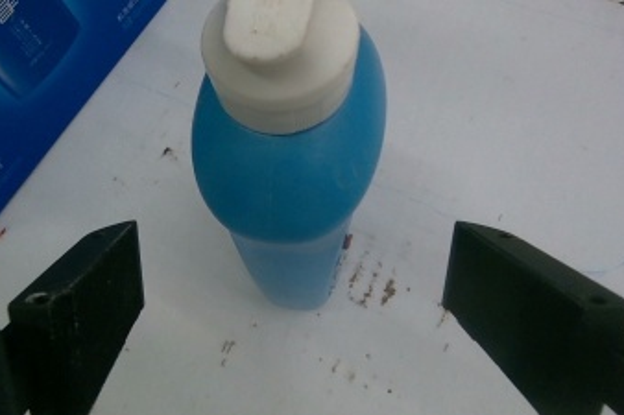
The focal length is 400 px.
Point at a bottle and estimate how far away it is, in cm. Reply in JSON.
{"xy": [290, 113], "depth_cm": 8.4}
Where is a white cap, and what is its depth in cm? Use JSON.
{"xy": [279, 43], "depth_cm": 7.0}
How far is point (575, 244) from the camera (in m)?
0.239
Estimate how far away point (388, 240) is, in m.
0.253
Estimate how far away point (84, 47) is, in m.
0.289
